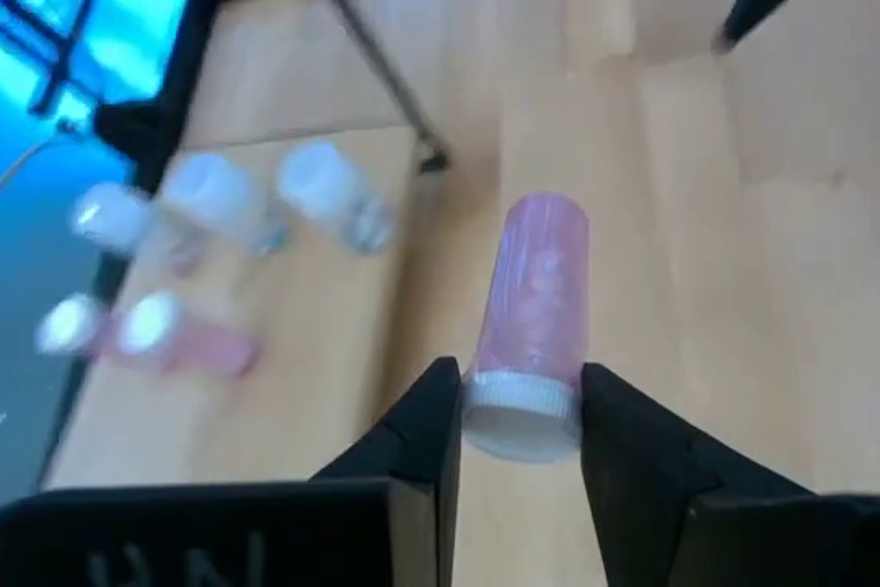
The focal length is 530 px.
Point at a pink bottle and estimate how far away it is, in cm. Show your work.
Position in the image: (528, 318)
Edge pixels: (482, 324), (586, 331)
Apparent span = sqrt((586 - 482)^2 + (331 - 324)^2) = 104 px
Real span ≈ 2.2 cm
Depth = focal length * real span / apparent span = 530 * 2.2 / 104 = 11.2 cm
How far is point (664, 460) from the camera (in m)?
0.07
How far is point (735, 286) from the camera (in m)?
0.27
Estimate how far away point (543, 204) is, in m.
0.13
